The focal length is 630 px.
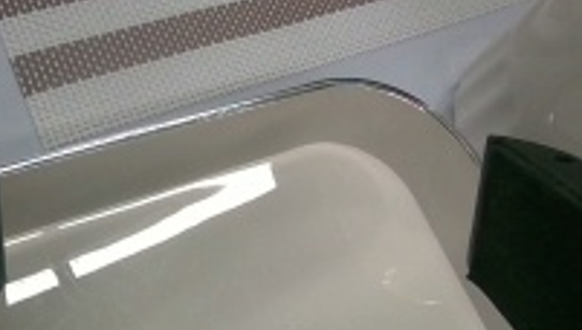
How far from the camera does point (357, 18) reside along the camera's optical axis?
0.189 meters

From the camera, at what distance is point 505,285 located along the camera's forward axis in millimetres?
100

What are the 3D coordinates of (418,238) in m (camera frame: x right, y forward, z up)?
(0.030, 0.163, -0.018)

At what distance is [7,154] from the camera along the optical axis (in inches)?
5.31

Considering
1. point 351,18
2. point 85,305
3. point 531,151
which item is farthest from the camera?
point 351,18

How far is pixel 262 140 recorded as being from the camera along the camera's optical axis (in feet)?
0.488

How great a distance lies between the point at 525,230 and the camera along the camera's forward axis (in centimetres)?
9.4

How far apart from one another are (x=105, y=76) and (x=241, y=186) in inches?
1.71

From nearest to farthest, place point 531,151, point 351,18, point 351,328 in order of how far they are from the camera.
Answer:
point 531,151
point 351,328
point 351,18

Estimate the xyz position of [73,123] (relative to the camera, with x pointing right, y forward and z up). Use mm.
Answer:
(-52, 144, 10)

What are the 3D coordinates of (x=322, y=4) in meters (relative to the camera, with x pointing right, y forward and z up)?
(0.009, 0.187, 0.047)

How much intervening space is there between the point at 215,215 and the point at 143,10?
60 mm

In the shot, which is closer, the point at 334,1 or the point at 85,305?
the point at 85,305

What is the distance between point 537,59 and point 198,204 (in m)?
0.084

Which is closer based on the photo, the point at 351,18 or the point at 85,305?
the point at 85,305

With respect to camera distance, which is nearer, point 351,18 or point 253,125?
point 253,125

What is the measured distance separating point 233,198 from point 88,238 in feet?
0.116

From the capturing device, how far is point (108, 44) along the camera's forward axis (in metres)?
0.155

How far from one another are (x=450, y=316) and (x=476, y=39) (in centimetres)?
8.9

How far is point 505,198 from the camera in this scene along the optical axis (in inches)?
3.85

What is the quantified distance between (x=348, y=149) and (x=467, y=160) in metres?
0.027

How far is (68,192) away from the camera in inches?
4.98

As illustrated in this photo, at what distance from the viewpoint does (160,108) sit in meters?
0.154
